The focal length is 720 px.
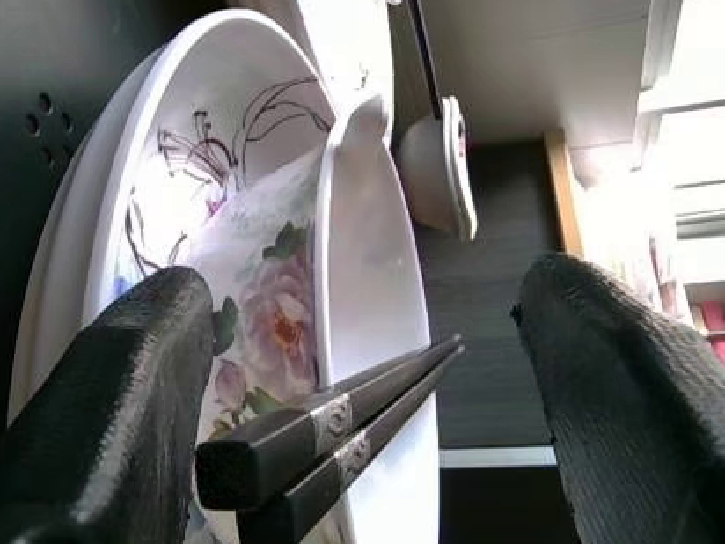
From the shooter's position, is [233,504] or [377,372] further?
[377,372]

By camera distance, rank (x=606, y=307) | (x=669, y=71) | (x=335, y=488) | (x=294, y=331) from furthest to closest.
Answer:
(x=669, y=71), (x=294, y=331), (x=335, y=488), (x=606, y=307)

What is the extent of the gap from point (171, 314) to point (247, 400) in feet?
0.23

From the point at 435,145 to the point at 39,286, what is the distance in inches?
21.14

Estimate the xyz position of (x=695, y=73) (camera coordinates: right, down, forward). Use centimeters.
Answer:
(42.5, -25.6, 93.2)

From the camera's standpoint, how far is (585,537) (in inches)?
3.16

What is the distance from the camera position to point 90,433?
0.200 ft

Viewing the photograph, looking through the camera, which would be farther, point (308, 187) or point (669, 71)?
point (669, 71)

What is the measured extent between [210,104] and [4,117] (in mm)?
78

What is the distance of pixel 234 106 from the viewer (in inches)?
8.61

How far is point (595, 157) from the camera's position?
927 mm

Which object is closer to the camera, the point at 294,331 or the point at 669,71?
the point at 294,331

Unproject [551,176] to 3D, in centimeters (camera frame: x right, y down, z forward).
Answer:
(21.7, -11.1, 83.9)

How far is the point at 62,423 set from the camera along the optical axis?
0.204 ft

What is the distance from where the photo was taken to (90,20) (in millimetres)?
174

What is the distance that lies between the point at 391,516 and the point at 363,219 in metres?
0.10

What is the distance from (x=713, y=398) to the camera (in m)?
0.07

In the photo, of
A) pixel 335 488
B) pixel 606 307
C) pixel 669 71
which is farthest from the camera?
pixel 669 71

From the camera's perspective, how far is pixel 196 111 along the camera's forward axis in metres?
0.20

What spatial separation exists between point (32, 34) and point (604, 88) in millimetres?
786

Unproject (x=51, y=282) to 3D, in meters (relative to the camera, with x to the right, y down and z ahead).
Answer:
(-0.054, 0.002, 0.119)

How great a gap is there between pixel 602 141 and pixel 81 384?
36.10 inches

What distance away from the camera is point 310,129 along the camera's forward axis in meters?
0.25
